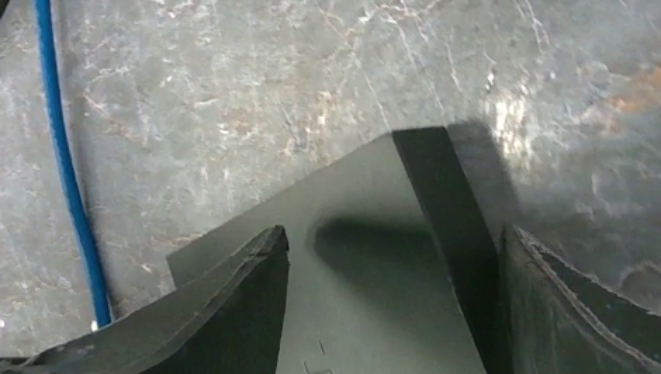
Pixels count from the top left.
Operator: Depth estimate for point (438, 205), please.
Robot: 14.0 cm
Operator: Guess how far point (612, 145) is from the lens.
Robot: 13.0 cm
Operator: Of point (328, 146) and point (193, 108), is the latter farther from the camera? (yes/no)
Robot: yes
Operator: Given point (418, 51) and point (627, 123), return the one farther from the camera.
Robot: point (418, 51)
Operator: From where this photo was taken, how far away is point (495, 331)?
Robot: 13.8 cm
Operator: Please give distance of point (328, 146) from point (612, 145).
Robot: 8.4 cm
